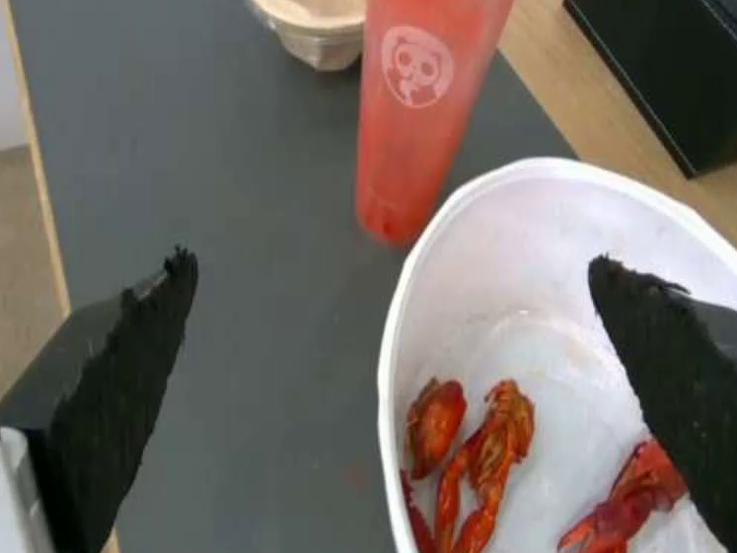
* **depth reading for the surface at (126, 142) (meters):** 0.359
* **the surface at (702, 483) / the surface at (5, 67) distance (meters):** 1.417
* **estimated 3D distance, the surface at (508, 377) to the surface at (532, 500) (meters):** 0.060
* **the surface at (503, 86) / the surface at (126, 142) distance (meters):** 0.330
